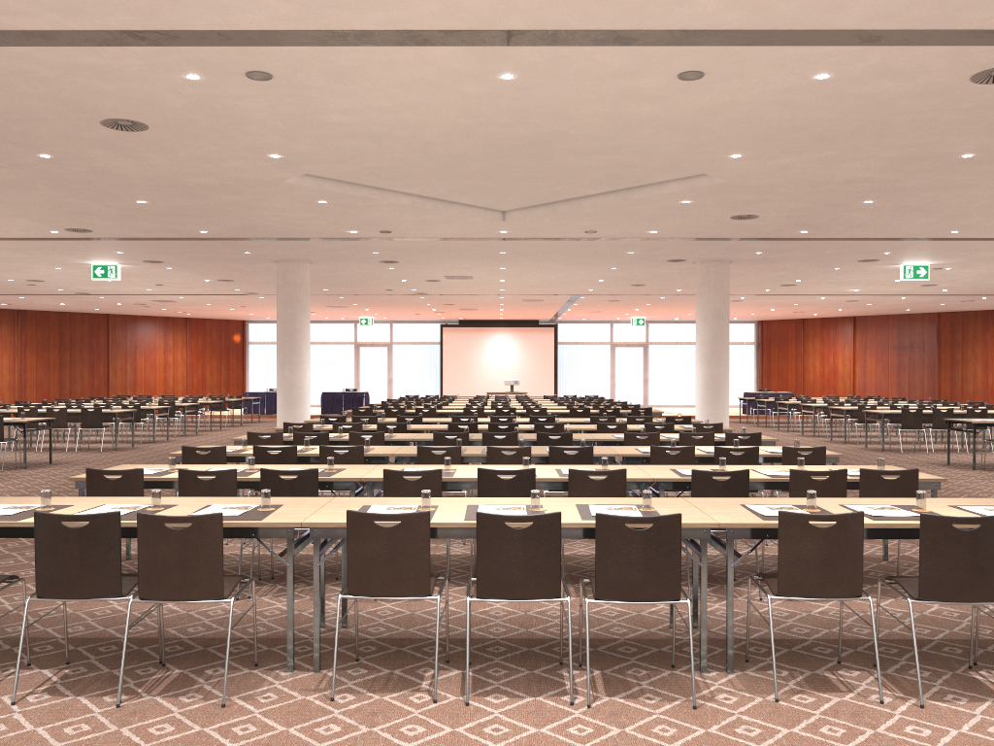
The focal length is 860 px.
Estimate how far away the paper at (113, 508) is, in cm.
508.1
